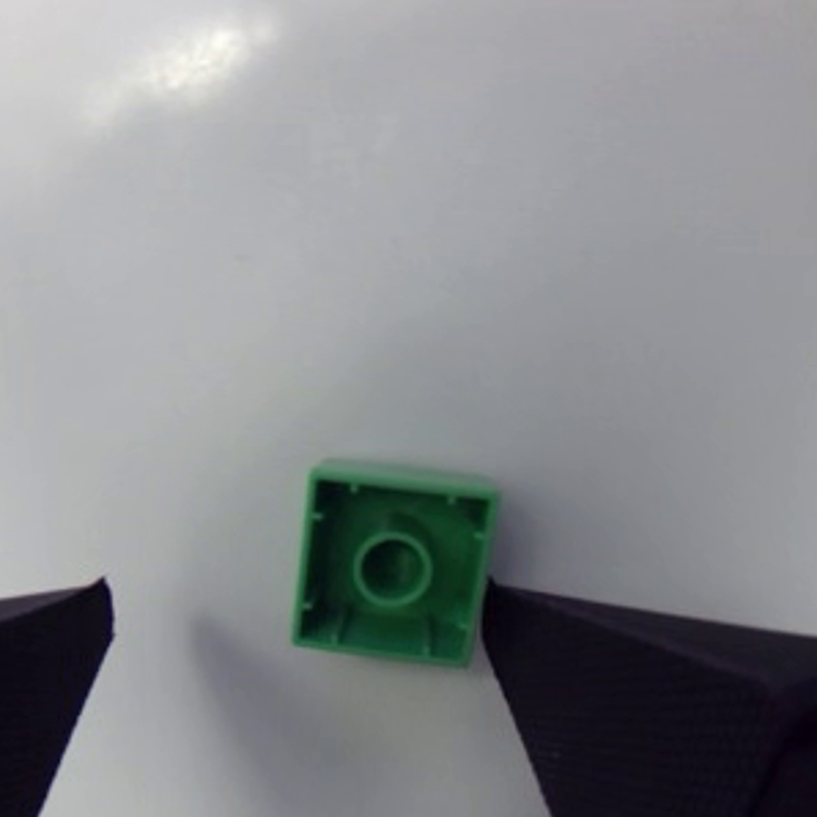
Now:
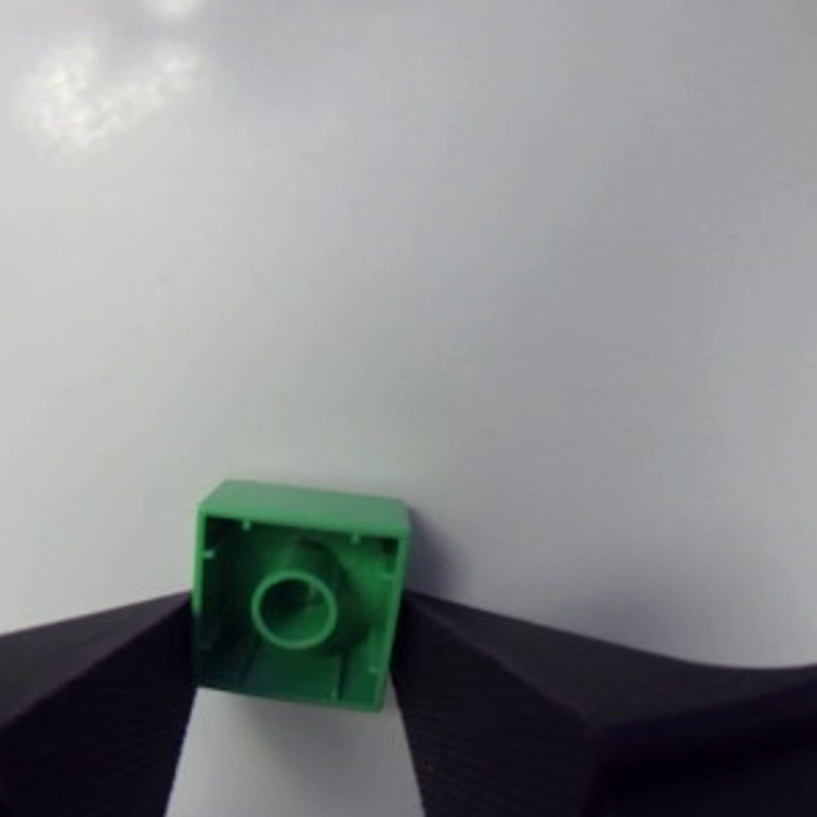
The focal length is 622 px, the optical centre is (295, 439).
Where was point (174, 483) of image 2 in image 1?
[267, 461]
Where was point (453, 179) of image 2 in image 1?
[536, 190]
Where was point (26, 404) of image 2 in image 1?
[127, 375]
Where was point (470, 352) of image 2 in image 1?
[548, 346]
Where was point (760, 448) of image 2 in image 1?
[805, 450]
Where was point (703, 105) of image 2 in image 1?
[754, 134]
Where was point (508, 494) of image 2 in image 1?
[578, 480]
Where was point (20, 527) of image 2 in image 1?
[109, 494]
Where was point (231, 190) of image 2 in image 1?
[336, 189]
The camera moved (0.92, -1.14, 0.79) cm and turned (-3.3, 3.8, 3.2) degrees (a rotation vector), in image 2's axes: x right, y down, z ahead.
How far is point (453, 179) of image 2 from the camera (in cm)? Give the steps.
Match in image 1: (536, 190)
Lens distortion: too large to triangulate
Depth by eye ≈ 10.0 cm
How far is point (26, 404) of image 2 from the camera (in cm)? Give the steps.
Match in image 1: (127, 375)
Lens distortion: too large to triangulate
Depth by eye ≈ 11.6 cm
